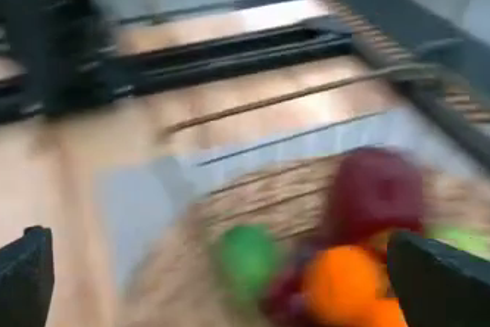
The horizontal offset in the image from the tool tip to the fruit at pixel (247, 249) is 3.4 cm to the right.
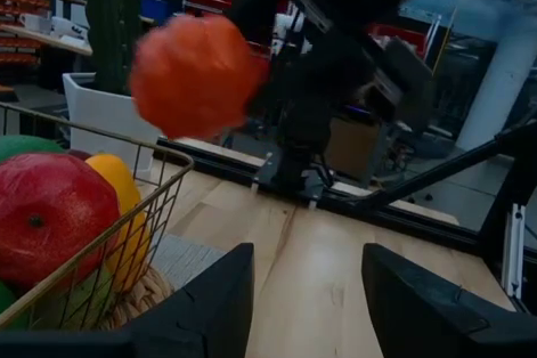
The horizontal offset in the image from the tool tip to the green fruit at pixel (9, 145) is 21.4 cm to the left.
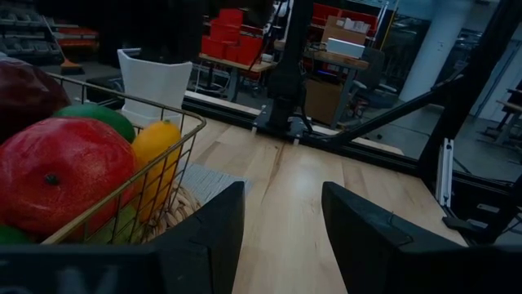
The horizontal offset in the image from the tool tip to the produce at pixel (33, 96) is 21.6 cm to the left.
